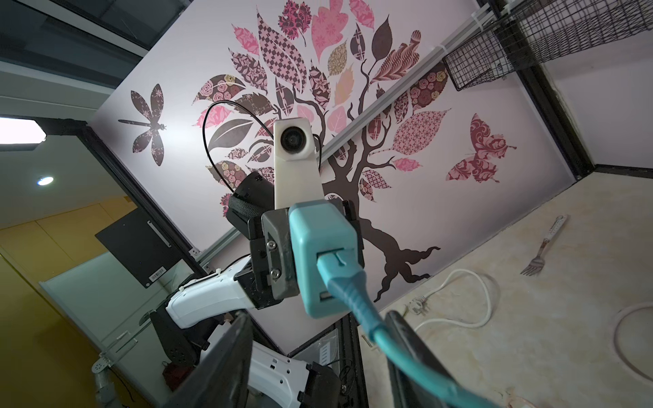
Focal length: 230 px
Distance from pixel (516, 16) to pixel (258, 36) in cm?

60.2 cm.

Could you tell me how far apart pixel (513, 83) and pixel (450, 324) really are in cm?

58.0 cm.

What's the straight distance from pixel (164, 301) over to pixel (241, 130) in cm?

43.1 cm.

Say the depth of pixel (516, 16). (in cm)

50.5 cm.

Pixel (513, 83) is how far from the camera in cm?

58.6 cm.

Is pixel (164, 301) more remote from the camera than pixel (450, 324)? Return a boolean.

False

Range to pixel (258, 36) in cm?

60.1 cm.

